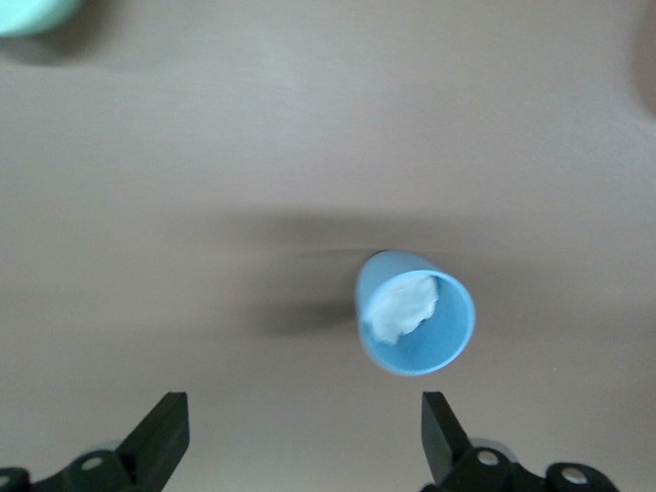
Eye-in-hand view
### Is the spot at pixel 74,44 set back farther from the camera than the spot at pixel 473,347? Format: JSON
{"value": false}

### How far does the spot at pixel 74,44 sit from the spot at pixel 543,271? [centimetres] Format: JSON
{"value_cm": 44.6}

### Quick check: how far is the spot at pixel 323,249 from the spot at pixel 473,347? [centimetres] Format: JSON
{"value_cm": 18.1}

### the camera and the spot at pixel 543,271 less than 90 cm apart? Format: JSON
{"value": true}

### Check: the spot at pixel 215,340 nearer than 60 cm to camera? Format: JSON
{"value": true}

